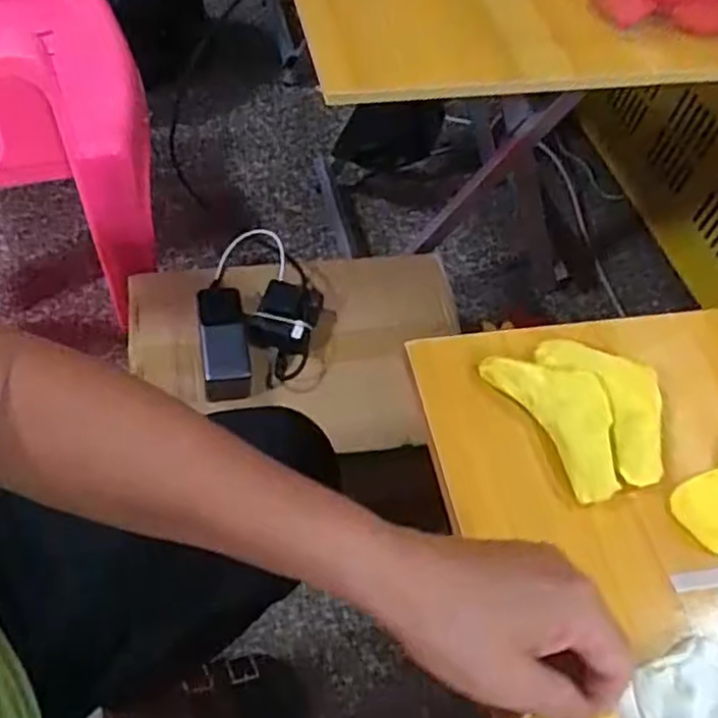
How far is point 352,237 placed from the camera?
50.49 inches

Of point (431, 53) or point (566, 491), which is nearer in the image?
point (566, 491)

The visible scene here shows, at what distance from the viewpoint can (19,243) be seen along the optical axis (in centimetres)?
113.0

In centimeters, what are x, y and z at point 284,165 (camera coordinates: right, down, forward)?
(-14.6, -37.0, 130.7)

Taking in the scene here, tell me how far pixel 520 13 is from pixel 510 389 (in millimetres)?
417

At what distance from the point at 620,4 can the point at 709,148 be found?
634 mm

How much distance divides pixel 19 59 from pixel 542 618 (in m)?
0.648

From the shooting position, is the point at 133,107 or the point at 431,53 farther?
the point at 133,107

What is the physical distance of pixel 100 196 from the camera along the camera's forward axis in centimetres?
84.3

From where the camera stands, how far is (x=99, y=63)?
978 mm

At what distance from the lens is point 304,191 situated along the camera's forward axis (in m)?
1.286

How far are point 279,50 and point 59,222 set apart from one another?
0.621 meters

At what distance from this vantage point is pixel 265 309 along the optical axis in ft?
2.819

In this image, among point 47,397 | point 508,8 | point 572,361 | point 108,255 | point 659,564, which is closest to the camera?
point 47,397

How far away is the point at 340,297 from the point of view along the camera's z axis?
922 mm

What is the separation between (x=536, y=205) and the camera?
125.8 centimetres

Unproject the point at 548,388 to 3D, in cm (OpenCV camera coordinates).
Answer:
(12.0, 1.8, 47.7)

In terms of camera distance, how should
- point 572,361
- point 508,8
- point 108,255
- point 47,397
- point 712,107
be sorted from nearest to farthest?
point 47,397 < point 572,361 < point 508,8 < point 108,255 < point 712,107

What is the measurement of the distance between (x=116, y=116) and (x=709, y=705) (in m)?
0.891

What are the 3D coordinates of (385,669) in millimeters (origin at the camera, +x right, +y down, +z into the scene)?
(26, 360, 853)

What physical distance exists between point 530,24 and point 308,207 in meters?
0.647

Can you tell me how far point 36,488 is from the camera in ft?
1.068

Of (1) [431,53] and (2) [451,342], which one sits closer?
(2) [451,342]
